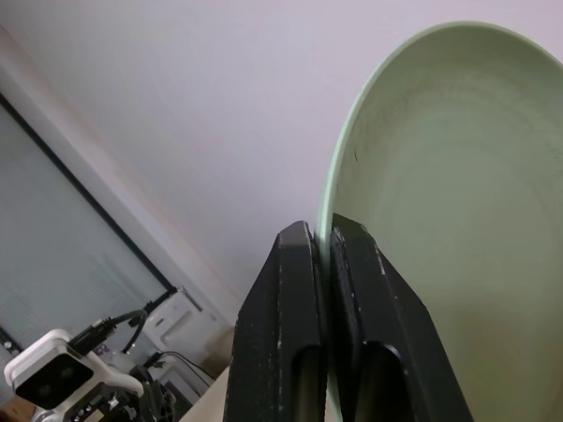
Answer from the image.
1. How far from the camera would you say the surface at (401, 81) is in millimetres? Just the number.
124
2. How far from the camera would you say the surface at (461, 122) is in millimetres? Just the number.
146
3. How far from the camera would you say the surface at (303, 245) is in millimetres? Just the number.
75
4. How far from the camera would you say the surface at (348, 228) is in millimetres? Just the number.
81
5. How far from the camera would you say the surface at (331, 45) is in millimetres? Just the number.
645
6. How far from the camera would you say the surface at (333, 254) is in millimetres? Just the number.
77
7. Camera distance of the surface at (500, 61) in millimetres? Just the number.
145
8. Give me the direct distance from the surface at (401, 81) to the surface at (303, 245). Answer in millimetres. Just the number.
80
